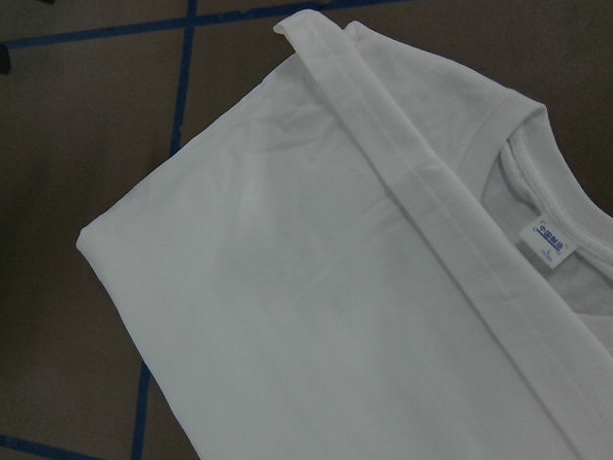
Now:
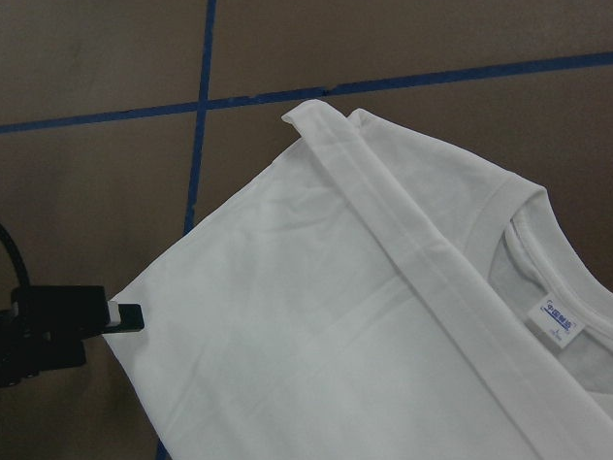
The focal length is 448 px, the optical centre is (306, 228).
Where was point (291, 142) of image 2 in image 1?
[283, 58]
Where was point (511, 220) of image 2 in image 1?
[508, 140]
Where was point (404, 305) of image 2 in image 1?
[394, 226]
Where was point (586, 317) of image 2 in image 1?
[578, 239]
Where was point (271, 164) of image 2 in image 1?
[261, 82]
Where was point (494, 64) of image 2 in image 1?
out of view
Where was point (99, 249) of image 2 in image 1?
[82, 172]
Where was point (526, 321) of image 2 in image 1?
[517, 243]
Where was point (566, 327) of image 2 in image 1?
[558, 248]
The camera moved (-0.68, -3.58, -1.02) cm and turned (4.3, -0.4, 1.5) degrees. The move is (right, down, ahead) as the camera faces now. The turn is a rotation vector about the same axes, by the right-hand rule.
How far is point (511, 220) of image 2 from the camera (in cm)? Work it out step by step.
Match in image 1: (508, 140)
Lens distortion: small
Corrected for the turn = (508, 140) rotated by (-4.3, 0.4, -1.5) degrees = (507, 169)
Disparity in y = 169 − 220 = -51 px
Pixels from centre = 169 − 228 = -59 px
Depth = (focal length × move down − pixels from centre × move ahead) / disparity = (448 × (-3.58) − (-59) × (-1.02)) / (-51) = (-1603.84 − 60.18) / (-51) = -1664.02 / (-51) = 32.6 cm
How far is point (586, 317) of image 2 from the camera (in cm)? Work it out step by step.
Match in image 1: (578, 239)
Lens distortion: small
Corrected for the turn = (578, 239) rotated by (-4.3, 0.4, -1.5) degrees = (584, 266)
Disparity in y = 266 − 317 = -51 px
Pixels from centre = 266 − 228 = 38 px
Depth = (focal length × move down − pixels from centre × move ahead) / disparity = (448 × (-3.58) − 38 × (-1.02)) / (-51) = (-1603.84 − (-38.76)) / (-51) = -1565.08 / (-51) = 30.7 cm
